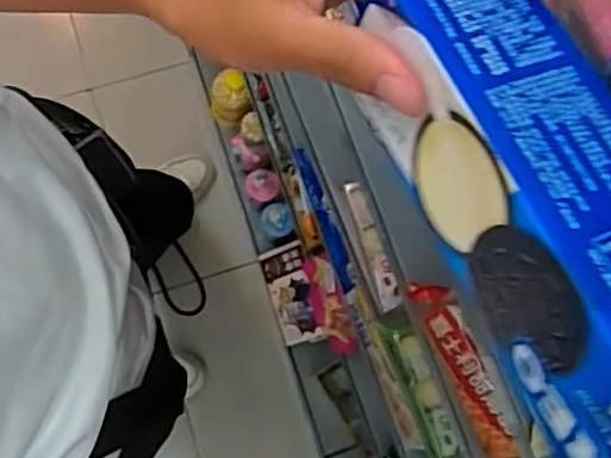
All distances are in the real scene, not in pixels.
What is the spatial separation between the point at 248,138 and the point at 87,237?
923 millimetres

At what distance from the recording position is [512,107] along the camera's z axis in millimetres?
217

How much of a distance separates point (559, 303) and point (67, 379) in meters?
0.321

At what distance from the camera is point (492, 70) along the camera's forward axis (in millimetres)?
222

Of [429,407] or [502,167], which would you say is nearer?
[502,167]

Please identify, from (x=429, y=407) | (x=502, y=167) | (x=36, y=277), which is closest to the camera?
(x=502, y=167)

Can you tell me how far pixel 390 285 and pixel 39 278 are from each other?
1.673 ft

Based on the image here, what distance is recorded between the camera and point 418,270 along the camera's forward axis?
760 millimetres

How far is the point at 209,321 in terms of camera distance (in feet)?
4.892

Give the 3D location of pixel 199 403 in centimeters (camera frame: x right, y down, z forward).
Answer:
(-21.7, 34.3, 142.4)

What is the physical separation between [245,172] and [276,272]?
0.691 ft

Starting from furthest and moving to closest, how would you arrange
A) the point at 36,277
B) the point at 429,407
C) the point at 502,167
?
1. the point at 429,407
2. the point at 36,277
3. the point at 502,167

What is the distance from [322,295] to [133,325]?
63.0cm

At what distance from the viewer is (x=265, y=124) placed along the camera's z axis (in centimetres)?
126.8

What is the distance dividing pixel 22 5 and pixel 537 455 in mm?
483

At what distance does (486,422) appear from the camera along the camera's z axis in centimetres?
68.0

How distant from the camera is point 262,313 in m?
1.469

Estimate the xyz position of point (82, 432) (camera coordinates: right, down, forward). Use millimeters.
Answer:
(-143, 128, 448)

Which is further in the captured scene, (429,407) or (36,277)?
(429,407)

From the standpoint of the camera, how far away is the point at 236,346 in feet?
4.780

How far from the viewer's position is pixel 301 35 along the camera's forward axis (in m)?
0.250

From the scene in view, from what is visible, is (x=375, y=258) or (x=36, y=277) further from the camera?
(x=375, y=258)

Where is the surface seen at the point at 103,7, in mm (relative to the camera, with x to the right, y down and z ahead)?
(-102, -111, 338)
